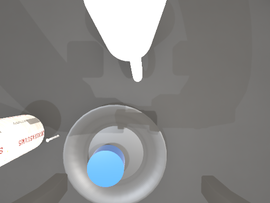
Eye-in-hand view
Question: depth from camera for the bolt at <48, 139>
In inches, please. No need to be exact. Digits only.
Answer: 10

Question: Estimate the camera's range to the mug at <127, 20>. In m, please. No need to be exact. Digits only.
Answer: 0.24

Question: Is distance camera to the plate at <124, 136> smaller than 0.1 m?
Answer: no

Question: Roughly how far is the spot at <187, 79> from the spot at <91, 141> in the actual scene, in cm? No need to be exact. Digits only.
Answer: 17

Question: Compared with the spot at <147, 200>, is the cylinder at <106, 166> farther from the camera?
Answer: no

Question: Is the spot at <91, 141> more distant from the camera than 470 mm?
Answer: no

